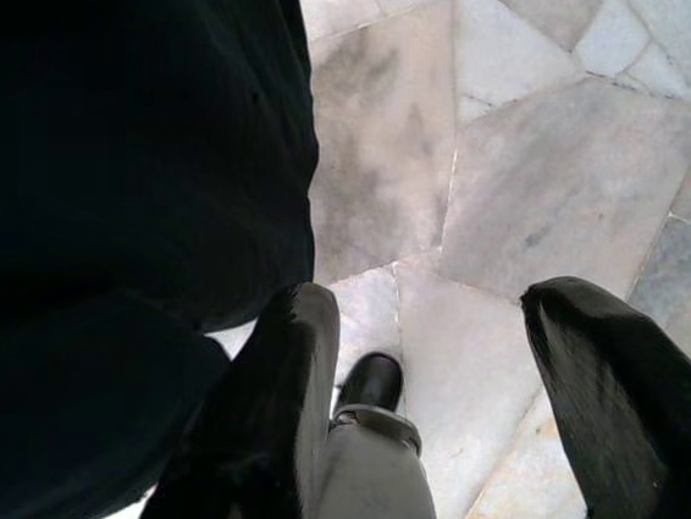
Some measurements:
The distance from the camera to the spot at pixel (x=573, y=261) comes out to 626 millimeters.
The camera sees the spot at pixel (x=482, y=511) at a depth of 627 millimeters.
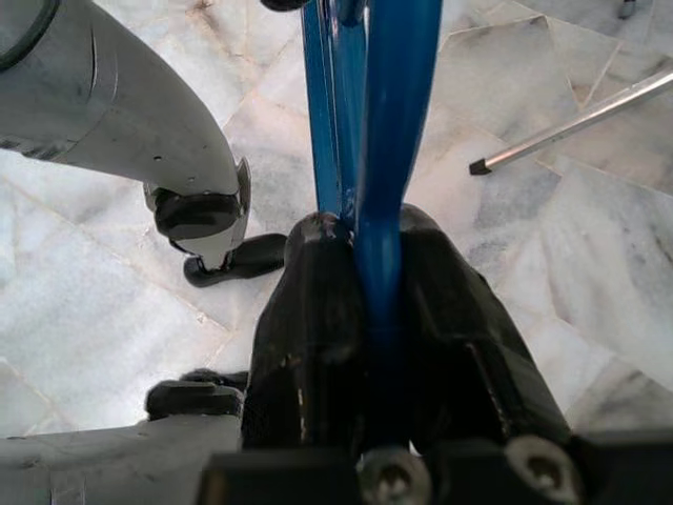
The distance from the camera to the spot at pixel (x=221, y=18) comes out to 908 millimeters.
The camera sees the spot at pixel (x=277, y=46) at a depth of 884 millimeters.
